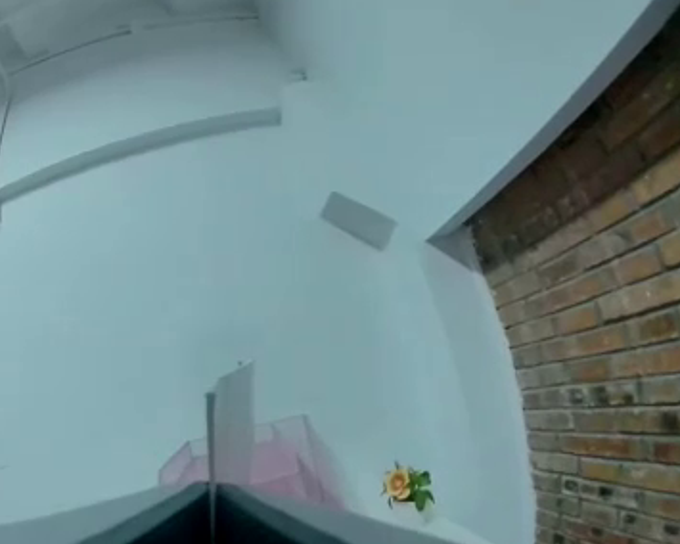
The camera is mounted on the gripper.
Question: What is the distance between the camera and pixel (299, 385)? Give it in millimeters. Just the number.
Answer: 766

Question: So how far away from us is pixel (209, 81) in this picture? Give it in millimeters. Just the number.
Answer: 1091

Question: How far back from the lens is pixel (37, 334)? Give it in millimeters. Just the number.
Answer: 554

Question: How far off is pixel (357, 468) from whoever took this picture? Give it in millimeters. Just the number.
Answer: 723

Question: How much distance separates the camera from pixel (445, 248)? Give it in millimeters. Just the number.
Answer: 912

